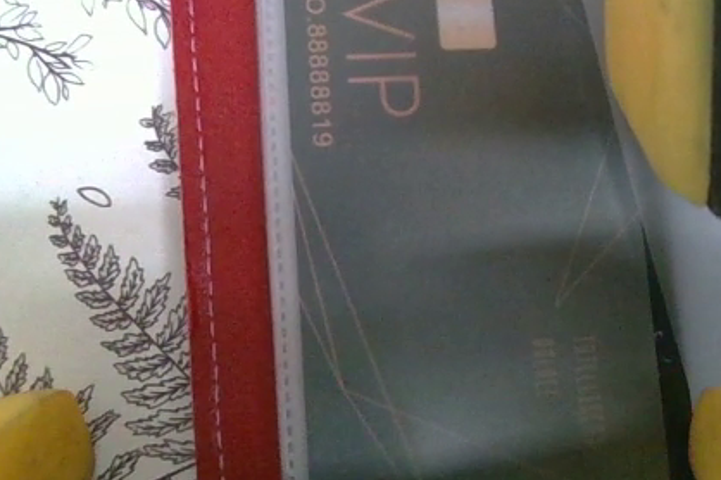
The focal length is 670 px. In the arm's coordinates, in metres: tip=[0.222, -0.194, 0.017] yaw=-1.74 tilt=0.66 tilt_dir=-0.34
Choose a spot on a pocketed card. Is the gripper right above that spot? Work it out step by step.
Pocketed card: pixel (485, 406)
Spot straight below the gripper: (410, 413)
Offset right in the picture ≈ 0.010 m
Offset up in the picture ≈ 0.002 m
Picture right, in the arm's axes = (cos(yaw), sin(yaw)) = (cos(-1.74), sin(-1.74)) = (-0.168, -0.986)
Picture up, in the arm's axes = (-sin(yaw), cos(yaw)) = (0.986, -0.168)
Move = offset right × picture right + offset up × picture up = 0.010 × (-0.168, -0.986) + 0.002 × (0.986, -0.168) = (0.000, -0.010) m
New position = tip + move = (0.222, -0.194) + (0.000, -0.010) = (0.222, -0.204) m
Length of the move = √(0.000² + (-0.010)²) = 0.010 m
Lined up (within 0.02 m)? 0.010 < 0.02, so yes
